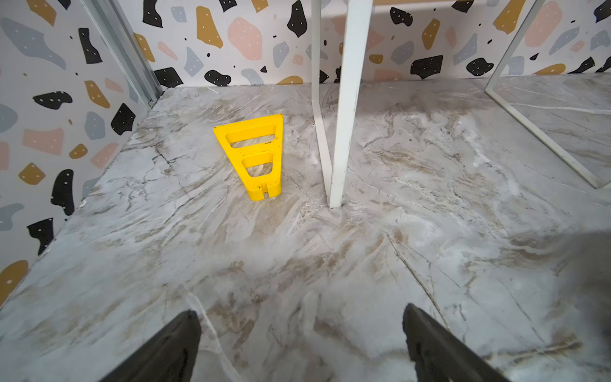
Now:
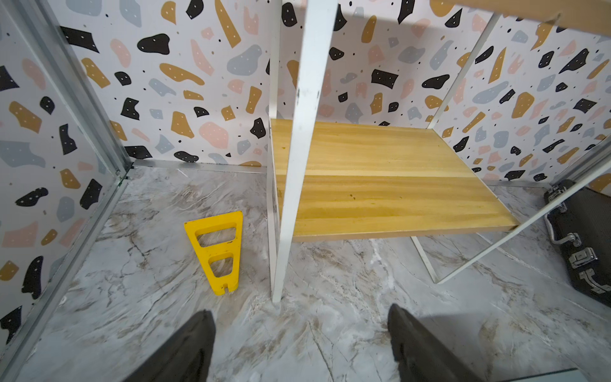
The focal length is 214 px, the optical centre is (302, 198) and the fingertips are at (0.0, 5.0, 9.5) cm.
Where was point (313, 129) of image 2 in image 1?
out of view
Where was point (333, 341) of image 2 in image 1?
[429, 258]
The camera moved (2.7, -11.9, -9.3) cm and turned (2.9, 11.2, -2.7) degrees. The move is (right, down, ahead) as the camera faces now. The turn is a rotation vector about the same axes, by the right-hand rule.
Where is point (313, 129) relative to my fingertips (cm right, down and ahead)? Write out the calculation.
Match in image 1: out of view, so can't triangulate
Estimated depth ~ 11.5 cm
Right of the camera ~ 0.6 cm
Down from the camera ~ -3.5 cm
Offset = (right, down, depth) - fingertips = (0.6, -3.5, 11.5) - (0.0, 5.0, 9.5) = (0.6, -8.5, 2.0) cm
Is that point where the fingertips would close? no
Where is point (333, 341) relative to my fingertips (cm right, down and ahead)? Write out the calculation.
Match in image 1: (429, 258)
Lens distortion: small, but non-square pixels can throw off triangulation
Estimated depth ~ 29.1 cm
Right of the camera ~ 4.2 cm
Down from the camera ~ 18.1 cm
Offset = (right, down, depth) - fingertips = (4.2, 18.1, 29.1) - (0.0, 5.0, 9.5) = (4.2, 13.1, 19.6) cm
Is that point where the fingertips would close? no
